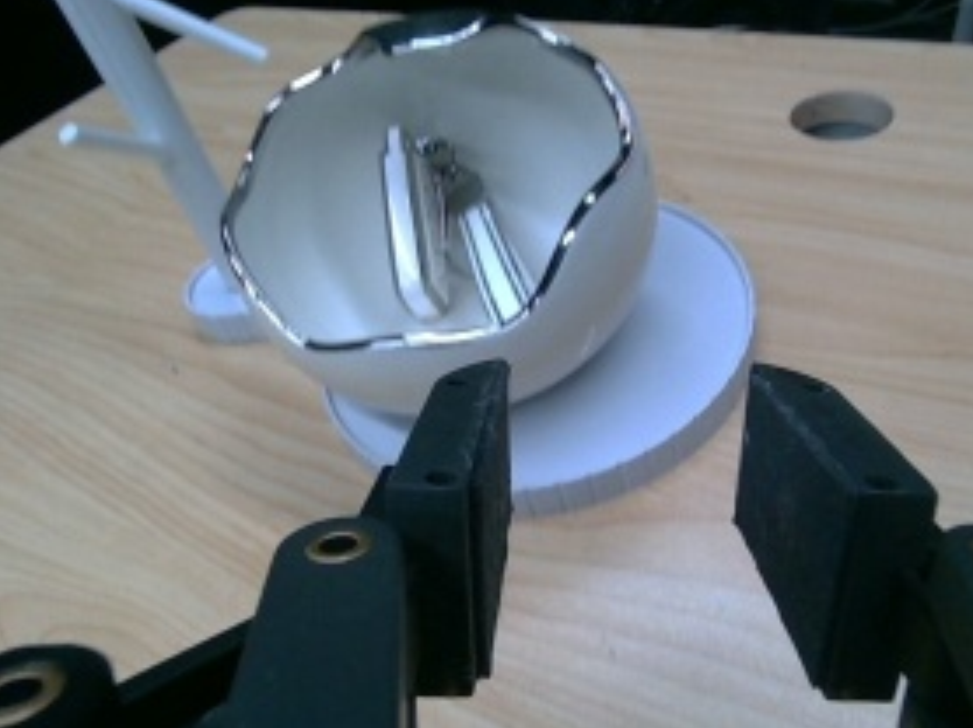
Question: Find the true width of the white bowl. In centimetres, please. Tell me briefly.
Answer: Close to 12.2 centimetres.

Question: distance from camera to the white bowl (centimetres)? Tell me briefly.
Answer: About 24.6 centimetres.

